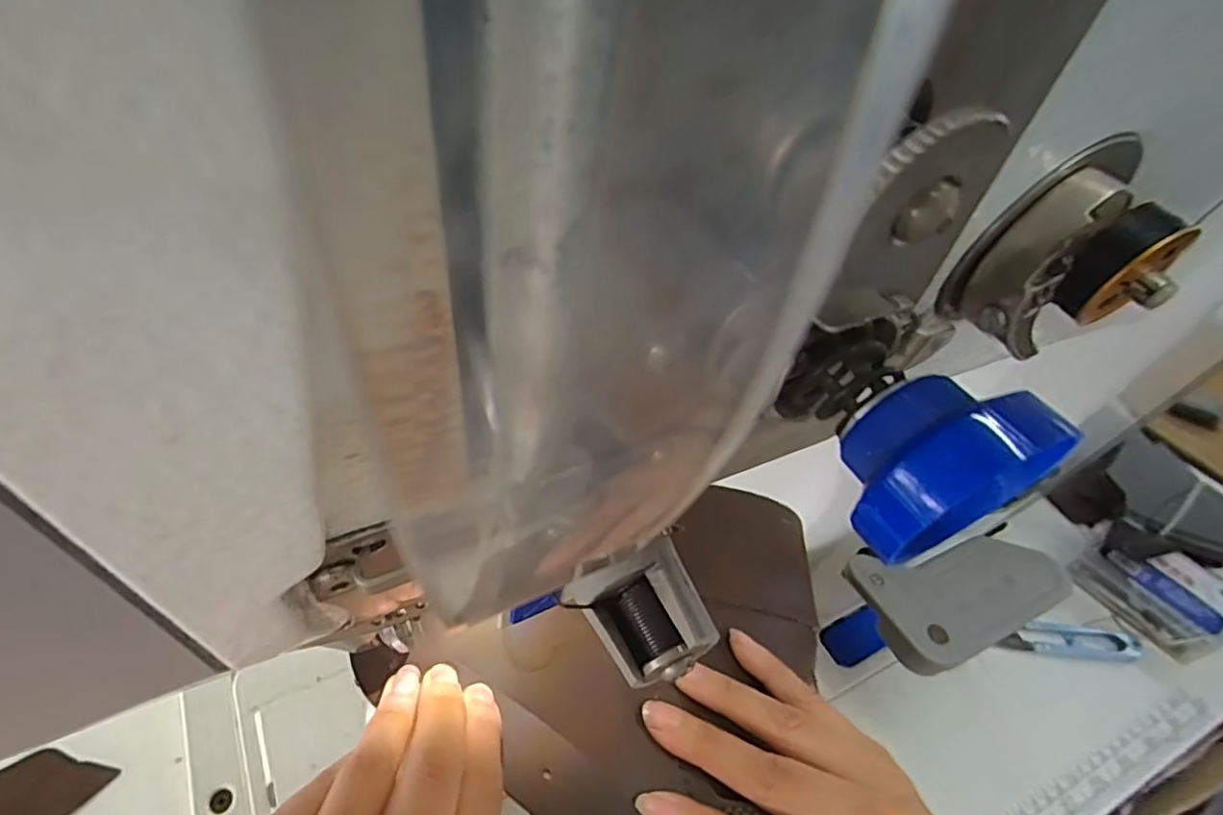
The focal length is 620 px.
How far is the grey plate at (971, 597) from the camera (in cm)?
35.5
